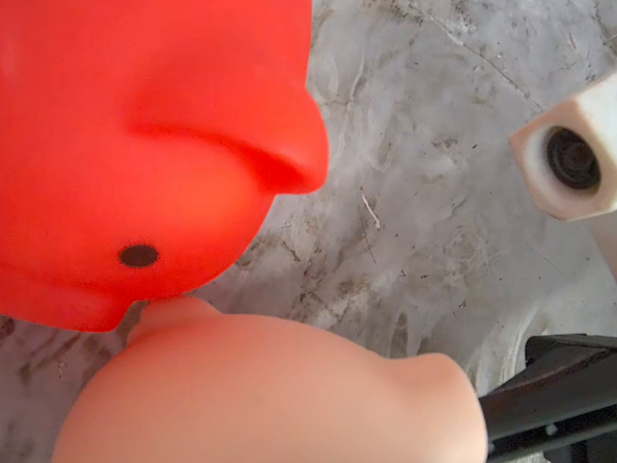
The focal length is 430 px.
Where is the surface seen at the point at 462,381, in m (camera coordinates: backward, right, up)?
(-0.098, 0.033, -0.031)

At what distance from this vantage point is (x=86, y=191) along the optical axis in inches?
2.84

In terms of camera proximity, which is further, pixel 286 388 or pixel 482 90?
pixel 482 90

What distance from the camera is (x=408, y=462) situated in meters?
0.084

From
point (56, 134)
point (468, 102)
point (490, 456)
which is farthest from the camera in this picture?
point (468, 102)

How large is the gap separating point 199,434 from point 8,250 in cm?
4.8

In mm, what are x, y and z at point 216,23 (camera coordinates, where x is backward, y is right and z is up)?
(-78, -17, 33)

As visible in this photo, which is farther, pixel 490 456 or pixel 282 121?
pixel 490 456

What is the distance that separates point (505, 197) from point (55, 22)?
0.234 meters

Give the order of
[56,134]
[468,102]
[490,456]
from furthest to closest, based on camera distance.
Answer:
[468,102]
[490,456]
[56,134]

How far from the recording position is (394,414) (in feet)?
0.292

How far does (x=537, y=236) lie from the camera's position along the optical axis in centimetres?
25.9

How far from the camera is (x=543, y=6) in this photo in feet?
0.940

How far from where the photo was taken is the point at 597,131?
127mm

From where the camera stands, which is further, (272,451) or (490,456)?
(490,456)

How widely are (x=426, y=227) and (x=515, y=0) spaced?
0.459 ft

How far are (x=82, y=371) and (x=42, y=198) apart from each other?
0.092 metres

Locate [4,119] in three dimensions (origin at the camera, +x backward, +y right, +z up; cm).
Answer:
(-6.6, -4.9, 1.7)

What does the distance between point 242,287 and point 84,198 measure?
4.11 inches

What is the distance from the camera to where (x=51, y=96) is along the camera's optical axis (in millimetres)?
66

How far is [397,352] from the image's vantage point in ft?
0.670

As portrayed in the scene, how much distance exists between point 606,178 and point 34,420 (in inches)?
7.20

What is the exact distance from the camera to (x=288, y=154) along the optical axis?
0.080 m
